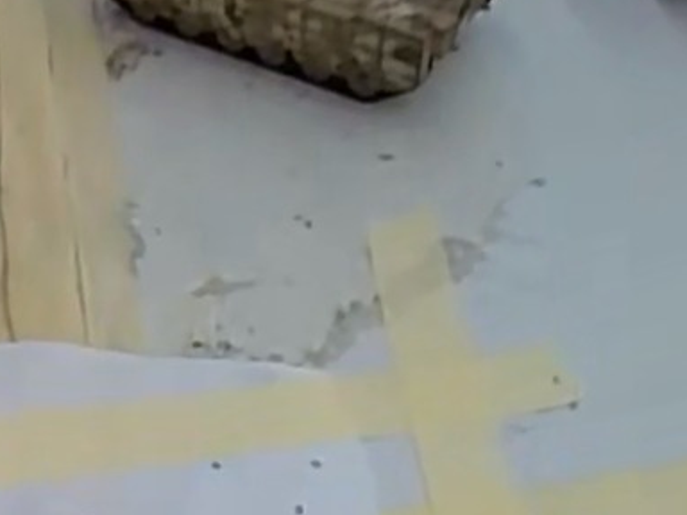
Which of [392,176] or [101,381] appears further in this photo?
[392,176]

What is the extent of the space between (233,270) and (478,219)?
0.05 m

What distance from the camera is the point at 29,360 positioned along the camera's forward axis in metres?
0.23

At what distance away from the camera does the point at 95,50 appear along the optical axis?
30.4 centimetres

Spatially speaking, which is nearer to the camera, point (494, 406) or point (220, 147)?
point (494, 406)

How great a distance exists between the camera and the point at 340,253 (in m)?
0.26

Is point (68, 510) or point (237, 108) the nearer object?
point (68, 510)

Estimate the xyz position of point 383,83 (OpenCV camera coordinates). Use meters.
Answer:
(0.008, -0.038, 0.288)

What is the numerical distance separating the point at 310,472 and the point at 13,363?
61 millimetres

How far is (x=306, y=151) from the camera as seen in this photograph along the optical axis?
28.5 cm

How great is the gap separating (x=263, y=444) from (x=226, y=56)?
0.387 feet

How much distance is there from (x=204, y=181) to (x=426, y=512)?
0.318ft

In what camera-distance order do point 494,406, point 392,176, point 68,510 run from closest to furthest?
point 68,510 < point 494,406 < point 392,176

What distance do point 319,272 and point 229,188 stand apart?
33 mm

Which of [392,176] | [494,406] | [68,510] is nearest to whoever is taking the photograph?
[68,510]

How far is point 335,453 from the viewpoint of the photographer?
0.738 ft

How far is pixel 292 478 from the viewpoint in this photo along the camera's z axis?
0.720 ft

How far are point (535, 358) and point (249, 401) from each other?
0.177 ft

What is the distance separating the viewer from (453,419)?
0.755 feet

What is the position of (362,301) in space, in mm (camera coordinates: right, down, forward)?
(4, 9, 253)

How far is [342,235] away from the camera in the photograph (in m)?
0.27

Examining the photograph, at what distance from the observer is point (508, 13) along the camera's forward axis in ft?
1.06

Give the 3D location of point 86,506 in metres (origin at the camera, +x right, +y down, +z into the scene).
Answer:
(-0.044, 0.043, 0.212)
